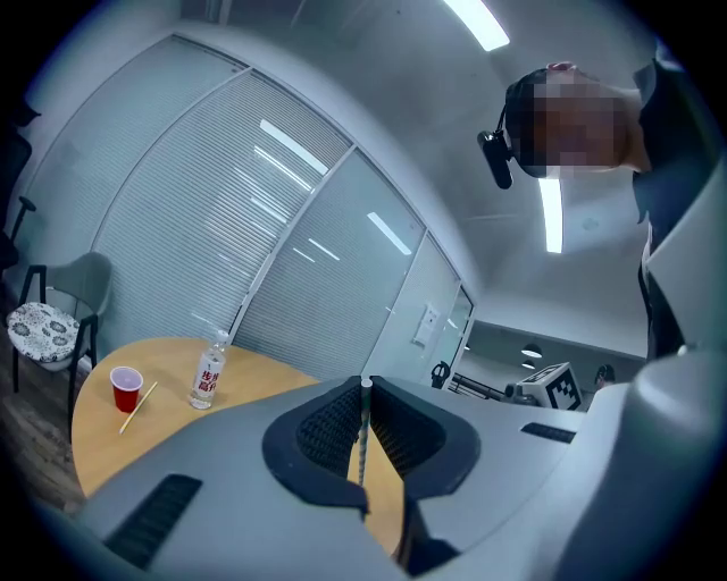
> What's the depth of pixel (343,303) in this frame? [centimetres]
125.1
> What's the depth of pixel (312,274) in this frame? [centimetres]
109.6
> What's the depth of pixel (286,254) in this frame? [centimetres]
98.8
> What's the depth of pixel (358,351) in this frame? [centimetres]
138.0
> What's the depth of pixel (308,370) in this frame? [centimetres]
115.1
